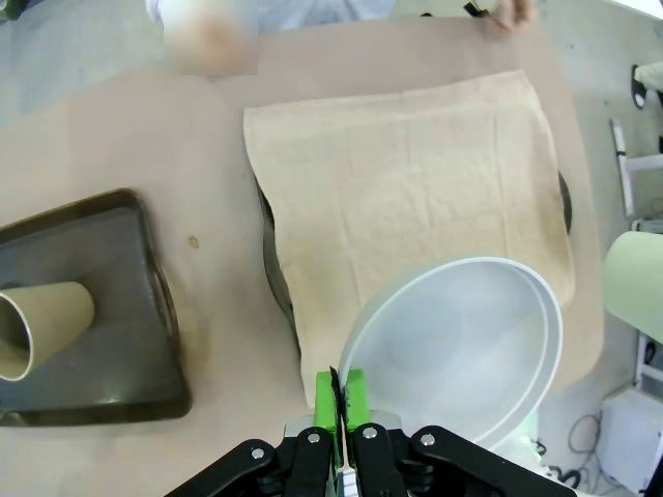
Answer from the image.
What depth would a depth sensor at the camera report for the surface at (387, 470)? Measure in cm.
Approximately 8.3 cm.
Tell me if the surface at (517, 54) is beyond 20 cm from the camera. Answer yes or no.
yes
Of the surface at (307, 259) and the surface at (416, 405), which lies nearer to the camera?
Closer: the surface at (416, 405)
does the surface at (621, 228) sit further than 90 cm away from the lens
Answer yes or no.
yes
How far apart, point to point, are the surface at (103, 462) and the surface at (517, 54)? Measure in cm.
The distance is about 87.7 cm.
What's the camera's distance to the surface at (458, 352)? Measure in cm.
About 16.9 cm from the camera.
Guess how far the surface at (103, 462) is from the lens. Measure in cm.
The camera is 43.1 cm from the surface at (103, 462).
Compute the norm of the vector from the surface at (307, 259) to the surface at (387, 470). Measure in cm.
Just about 35.3 cm.
